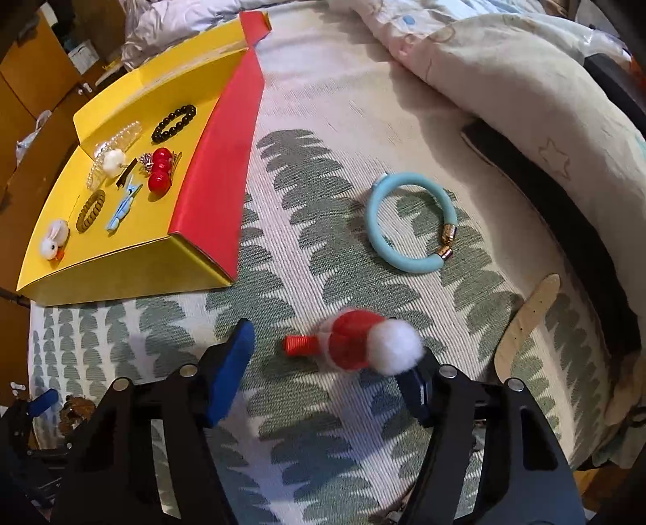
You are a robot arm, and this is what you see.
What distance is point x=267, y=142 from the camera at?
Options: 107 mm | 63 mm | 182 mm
182 mm
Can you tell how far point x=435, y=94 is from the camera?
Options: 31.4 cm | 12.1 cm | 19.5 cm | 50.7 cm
19.5 cm
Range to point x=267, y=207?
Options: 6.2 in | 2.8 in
6.2 in
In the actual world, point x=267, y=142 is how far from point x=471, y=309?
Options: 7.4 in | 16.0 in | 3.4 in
7.4 in
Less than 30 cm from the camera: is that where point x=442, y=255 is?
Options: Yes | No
Yes
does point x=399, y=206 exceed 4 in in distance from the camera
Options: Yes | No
Yes
